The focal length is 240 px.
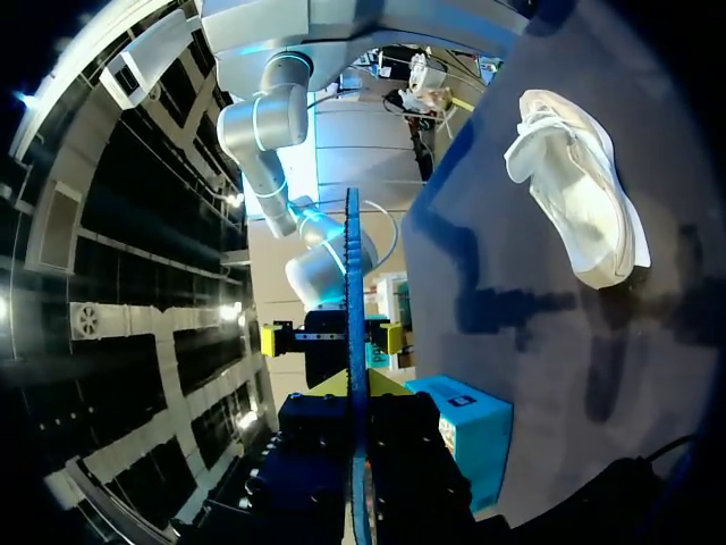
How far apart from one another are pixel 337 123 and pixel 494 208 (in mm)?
2548

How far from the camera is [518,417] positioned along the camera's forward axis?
0.337 meters

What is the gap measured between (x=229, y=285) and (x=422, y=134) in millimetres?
6299

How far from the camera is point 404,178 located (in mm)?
2354

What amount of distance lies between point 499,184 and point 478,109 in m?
0.193

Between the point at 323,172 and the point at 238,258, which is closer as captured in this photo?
the point at 323,172

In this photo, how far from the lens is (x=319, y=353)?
0.266 m

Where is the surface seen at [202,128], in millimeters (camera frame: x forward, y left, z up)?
(3610, 3452, 3252)

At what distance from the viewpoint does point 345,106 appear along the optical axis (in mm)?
2424

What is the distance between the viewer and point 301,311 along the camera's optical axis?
225.6cm

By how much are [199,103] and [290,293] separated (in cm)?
464.8

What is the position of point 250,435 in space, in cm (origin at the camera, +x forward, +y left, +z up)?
(611.1, 369.2, -523.7)

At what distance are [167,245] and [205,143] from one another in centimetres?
237.5

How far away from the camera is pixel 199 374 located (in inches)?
184.40

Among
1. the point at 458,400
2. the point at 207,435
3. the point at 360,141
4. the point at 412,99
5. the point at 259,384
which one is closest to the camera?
the point at 458,400

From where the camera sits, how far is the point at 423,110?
1.898 metres

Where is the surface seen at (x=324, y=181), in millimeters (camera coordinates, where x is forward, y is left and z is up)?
(2250, 360, 972)

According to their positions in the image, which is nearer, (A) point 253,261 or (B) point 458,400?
(B) point 458,400

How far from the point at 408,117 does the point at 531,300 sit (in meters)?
2.773

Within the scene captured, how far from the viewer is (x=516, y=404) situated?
1.158ft

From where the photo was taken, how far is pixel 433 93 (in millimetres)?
1630

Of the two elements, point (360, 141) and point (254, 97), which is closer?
point (254, 97)

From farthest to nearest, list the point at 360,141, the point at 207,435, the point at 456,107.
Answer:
the point at 207,435
the point at 360,141
the point at 456,107
